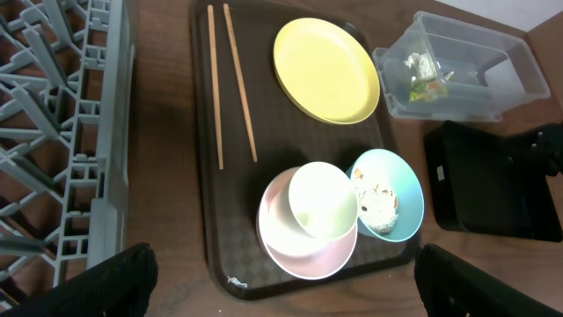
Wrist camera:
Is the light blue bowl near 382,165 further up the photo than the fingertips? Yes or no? yes
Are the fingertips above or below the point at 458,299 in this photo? above
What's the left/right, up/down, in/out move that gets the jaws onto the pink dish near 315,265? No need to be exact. 3 cm right, 17 cm down, 16 cm forward
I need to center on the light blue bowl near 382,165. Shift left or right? right
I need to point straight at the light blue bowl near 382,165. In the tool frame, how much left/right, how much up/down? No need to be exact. 14 cm right, 12 cm down
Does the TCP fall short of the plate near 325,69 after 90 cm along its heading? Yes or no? no
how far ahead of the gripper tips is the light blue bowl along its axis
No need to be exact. 29 cm
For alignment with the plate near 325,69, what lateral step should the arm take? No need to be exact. 7 cm right
